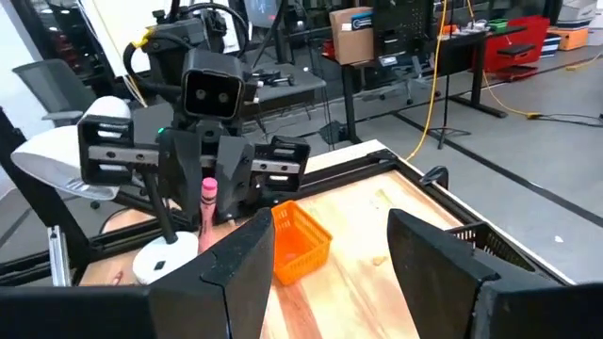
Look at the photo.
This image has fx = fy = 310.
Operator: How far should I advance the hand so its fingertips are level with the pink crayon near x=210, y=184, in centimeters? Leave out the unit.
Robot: 9.4
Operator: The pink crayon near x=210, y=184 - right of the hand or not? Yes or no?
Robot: no
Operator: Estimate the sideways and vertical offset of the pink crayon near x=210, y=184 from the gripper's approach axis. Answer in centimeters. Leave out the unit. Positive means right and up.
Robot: [-7.7, -2.7]
